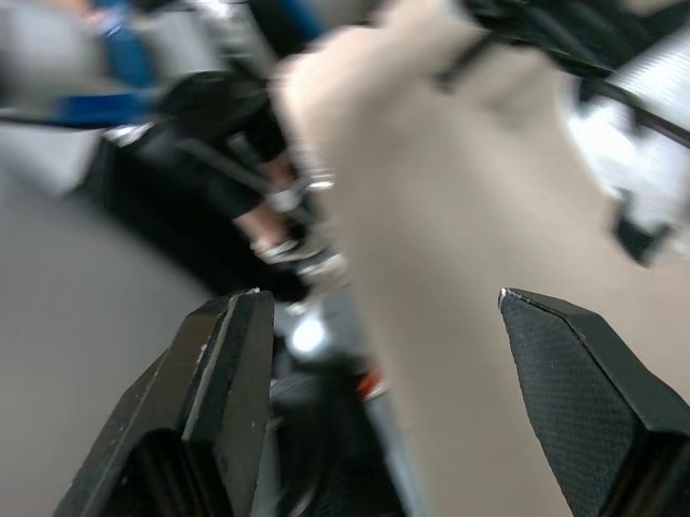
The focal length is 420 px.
1. In this picture, how far from the camera is the spot at pixel [659, 394]?
Options: 0.11 meters | 0.06 meters
0.06 meters
2. Is it more than 0.2 meters from the camera to the spot at pixel [553, 445]?
Options: No | Yes
No
3. the camera and the spot at pixel [544, 441] less than 0.06 meters apart?
Options: Yes | No
No
4. How much distance separates the camera from the spot at pixel [218, 83]?
Options: 1.41 meters | 0.30 meters | 3.09 meters | 0.65 meters
0.30 meters
5. Check: the spot at pixel [564, 446] nearer than 0.04 meters to camera?
Options: No | Yes
No
